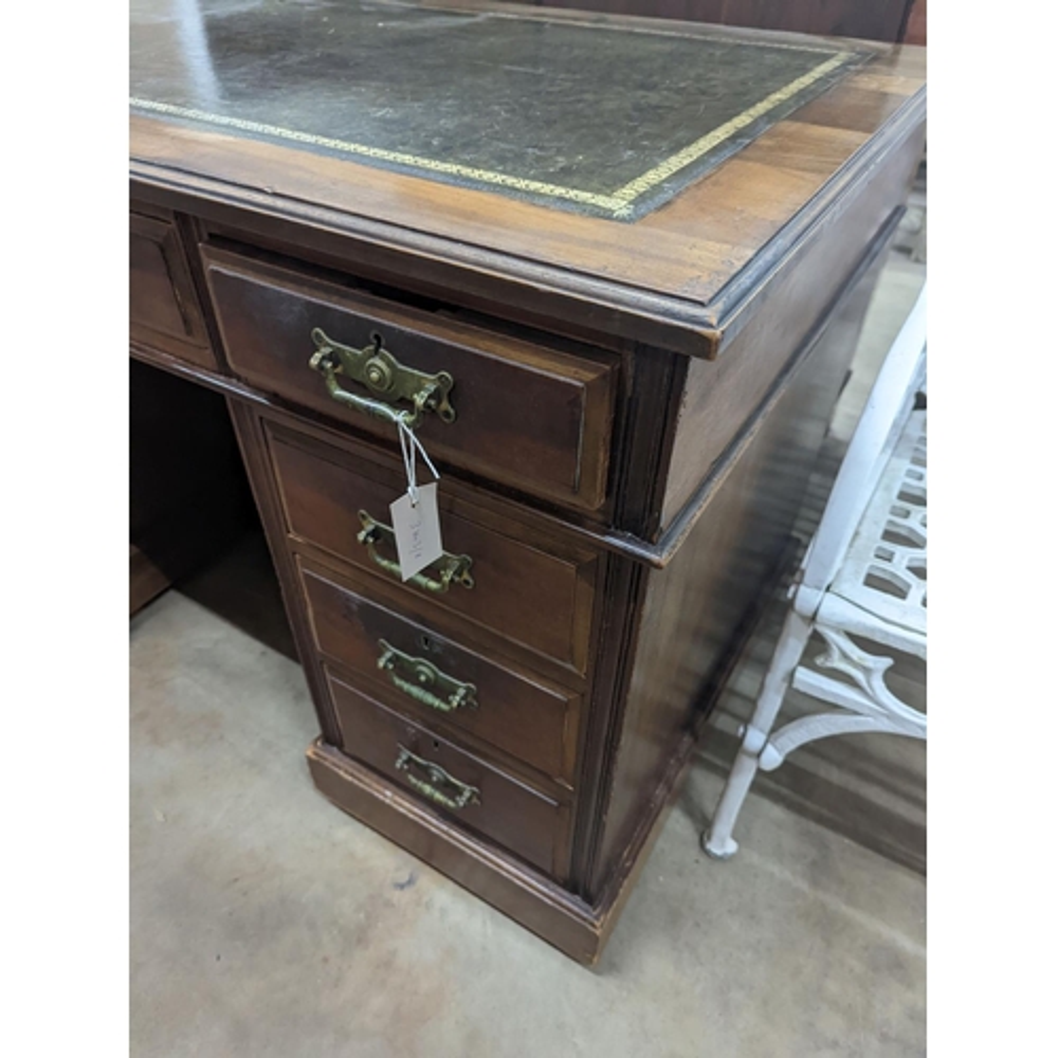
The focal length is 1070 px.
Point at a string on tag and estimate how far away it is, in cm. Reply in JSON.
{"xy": [409, 458], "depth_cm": 73.8}
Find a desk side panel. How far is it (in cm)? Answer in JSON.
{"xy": [716, 589], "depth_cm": 104.1}
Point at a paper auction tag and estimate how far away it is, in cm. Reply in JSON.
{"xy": [417, 530], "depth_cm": 75.9}
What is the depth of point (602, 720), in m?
0.849
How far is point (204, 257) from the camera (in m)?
0.759
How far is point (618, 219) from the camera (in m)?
0.659
